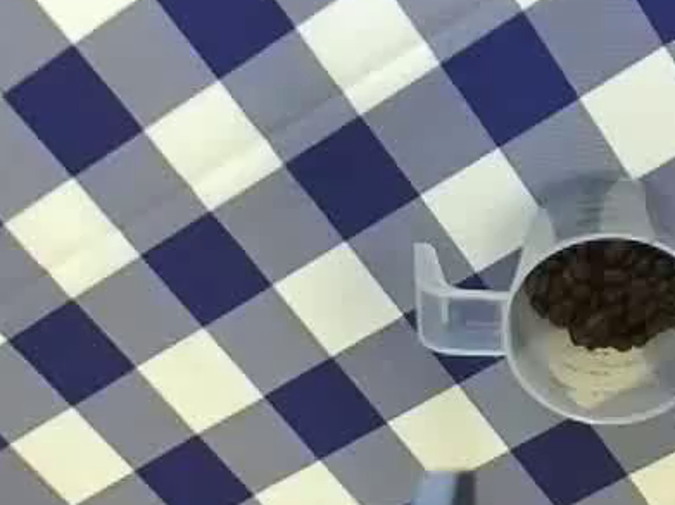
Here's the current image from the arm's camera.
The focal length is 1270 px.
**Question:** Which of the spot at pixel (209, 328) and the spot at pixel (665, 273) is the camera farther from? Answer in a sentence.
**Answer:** Between the spot at pixel (665, 273) and the spot at pixel (209, 328), the one that lies farther from the camera is the spot at pixel (209, 328).

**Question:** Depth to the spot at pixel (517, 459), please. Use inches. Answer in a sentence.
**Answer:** Measured from the camera, the spot at pixel (517, 459) is 23.9 inches away.

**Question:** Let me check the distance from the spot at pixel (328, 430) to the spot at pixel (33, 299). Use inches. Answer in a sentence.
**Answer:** distance from the spot at pixel (328, 430) to the spot at pixel (33, 299) is roughly 5.7 inches

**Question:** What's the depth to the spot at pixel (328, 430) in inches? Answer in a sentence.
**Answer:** The scene depth at the spot at pixel (328, 430) is 24.3 inches.

